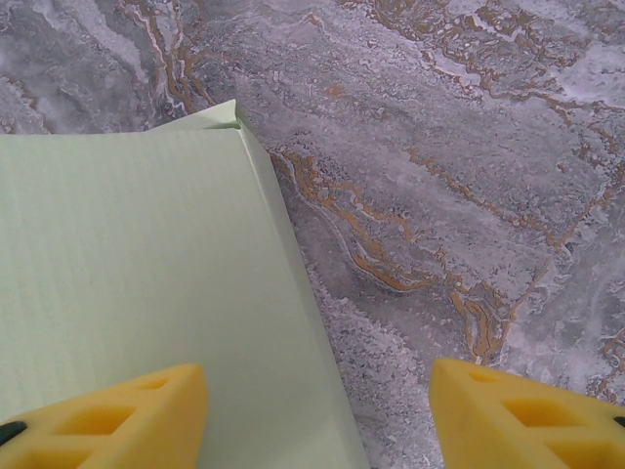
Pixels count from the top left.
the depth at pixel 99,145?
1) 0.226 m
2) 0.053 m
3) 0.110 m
3)
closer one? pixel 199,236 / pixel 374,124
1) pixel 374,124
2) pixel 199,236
2)
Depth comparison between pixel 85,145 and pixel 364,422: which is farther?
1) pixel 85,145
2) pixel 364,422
2)
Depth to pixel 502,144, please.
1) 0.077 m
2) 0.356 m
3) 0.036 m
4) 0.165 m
4)
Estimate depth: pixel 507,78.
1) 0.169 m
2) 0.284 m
1)
